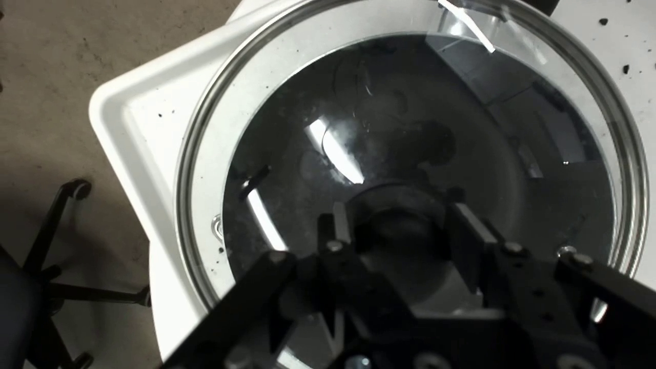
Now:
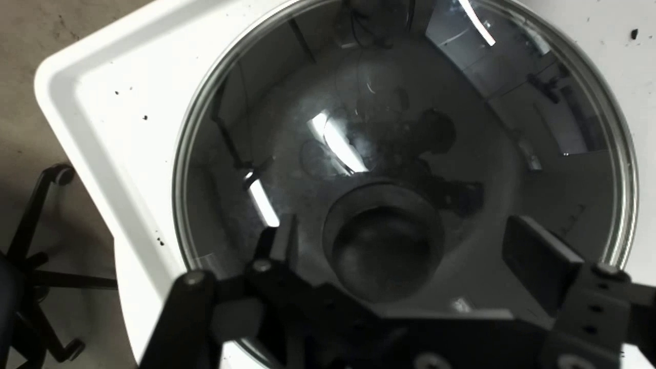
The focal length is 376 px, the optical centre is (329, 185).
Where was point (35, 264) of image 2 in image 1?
[50, 277]
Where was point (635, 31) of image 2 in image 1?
[627, 66]
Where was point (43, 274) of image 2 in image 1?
[58, 286]
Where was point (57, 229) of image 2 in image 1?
[71, 243]
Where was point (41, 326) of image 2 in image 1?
[53, 339]
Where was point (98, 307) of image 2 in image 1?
[108, 320]
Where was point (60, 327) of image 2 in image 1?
[70, 340]
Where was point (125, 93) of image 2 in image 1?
[167, 115]
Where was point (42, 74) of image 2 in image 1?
[95, 99]
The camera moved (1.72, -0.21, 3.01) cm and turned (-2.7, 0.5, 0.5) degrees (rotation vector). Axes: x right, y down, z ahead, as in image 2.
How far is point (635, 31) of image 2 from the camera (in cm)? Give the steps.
Same point in image 1: (627, 66)
Lens distortion: small
Corrected for the turn = (627, 66) rotated by (2.7, -0.5, -0.5) degrees = (625, 44)
Shift in y = 44 − 31 = 13 px
Pixels from centre = 44 − 185 = -141 px
Depth = (focal length × move down − pixels from centre × move ahead) / shift = (376 × (-0.21) − (-141) × 3.01) / 13 = (-78.96 − (-424.41)) / 13 = 345.45 / 13 = 26.6 cm
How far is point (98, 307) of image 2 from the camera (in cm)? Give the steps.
Same point in image 1: (108, 320)
Lens distortion: small
Corrected for the turn = (108, 320) rotated by (2.7, -0.5, -0.5) degrees = (108, 303)
Shift in x = 108 − 98 = 10 px
Pixels from centre = 108 − 329 = -221 px
Depth = (focal length × move right − pixels from centre × move ahead) / shift = (376 × 1.72 − (-221) × 3.01) / 10 = (646.72 − (-665.21)) / 10 = 1311.93 / 10 = 131.2 cm
